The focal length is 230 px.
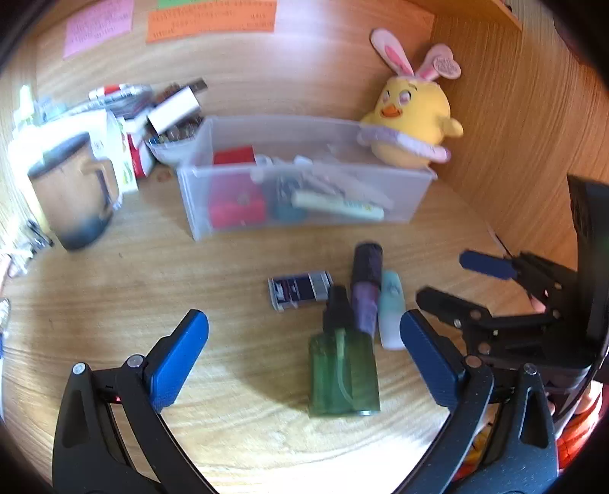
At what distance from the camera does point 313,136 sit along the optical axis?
1.041ft

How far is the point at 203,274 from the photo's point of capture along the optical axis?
0.616ft

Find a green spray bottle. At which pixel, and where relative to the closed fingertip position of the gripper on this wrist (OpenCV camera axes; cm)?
(343, 372), offset (2.0, 3.1, -2.4)

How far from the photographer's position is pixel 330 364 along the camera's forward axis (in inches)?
4.40

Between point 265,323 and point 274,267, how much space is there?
5.5 centimetres

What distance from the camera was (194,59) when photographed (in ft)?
0.82

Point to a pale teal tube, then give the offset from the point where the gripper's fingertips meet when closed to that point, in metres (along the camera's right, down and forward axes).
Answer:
(390, 312), offset (0.066, 0.016, 0.035)

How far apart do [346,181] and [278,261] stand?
95mm

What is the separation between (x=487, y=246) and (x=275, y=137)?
1.136 feet

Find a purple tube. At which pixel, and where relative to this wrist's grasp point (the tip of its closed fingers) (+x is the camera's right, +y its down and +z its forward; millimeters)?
(365, 281), offset (47, -7, 42)

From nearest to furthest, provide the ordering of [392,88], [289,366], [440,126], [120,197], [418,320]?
[418,320]
[289,366]
[120,197]
[440,126]
[392,88]

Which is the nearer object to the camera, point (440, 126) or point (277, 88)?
point (440, 126)

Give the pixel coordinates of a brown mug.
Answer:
(72, 198)

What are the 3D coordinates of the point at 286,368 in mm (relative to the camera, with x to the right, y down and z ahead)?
(-12, 83, 142)

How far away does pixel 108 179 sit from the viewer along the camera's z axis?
15.8 centimetres

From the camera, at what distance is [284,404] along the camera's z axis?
12.4 centimetres

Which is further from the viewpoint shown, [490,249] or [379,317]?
[490,249]

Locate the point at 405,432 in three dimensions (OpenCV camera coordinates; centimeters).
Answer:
(7.0, 12.8, 11.1)

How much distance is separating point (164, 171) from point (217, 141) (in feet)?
0.32

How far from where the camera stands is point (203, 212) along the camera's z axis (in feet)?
0.64

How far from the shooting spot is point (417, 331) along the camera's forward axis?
8.7 centimetres

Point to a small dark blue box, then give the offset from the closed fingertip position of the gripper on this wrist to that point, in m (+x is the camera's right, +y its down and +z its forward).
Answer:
[299, 291], offset (-0.004, 0.001, 0.049)
